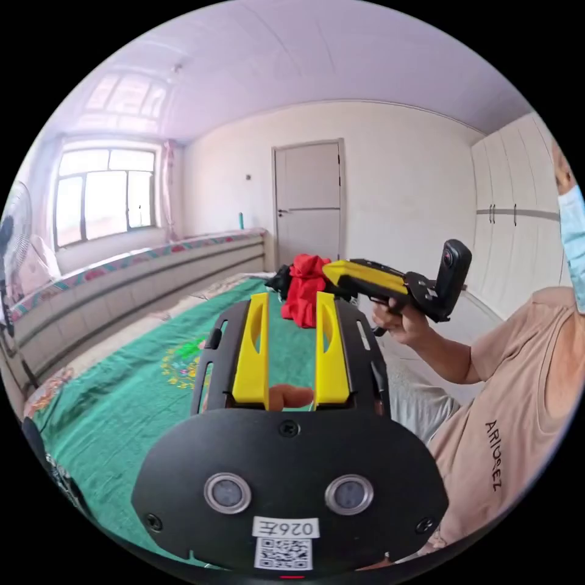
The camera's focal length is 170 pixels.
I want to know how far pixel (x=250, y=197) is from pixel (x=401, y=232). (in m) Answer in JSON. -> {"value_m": 3.08}
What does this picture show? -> A person in a bedroom holds a black and yellow gripper, while another gripper in the foreground points towards a red cloth on a green covering.
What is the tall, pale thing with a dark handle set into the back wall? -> A closed door.
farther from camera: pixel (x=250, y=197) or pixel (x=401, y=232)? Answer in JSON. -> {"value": "pixel (x=250, y=197)"}
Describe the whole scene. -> This is a fisheye view of a bright bedroom with pale walls, a window on the left, a door at the back and white cupboards on the right. A green cloth covers a large surface, with a bundle of red cloth lying on it. A person in a tan shirt sits on the right holding a black and yellow gripper with a camera attached, and a similar gripper fills the foreground.
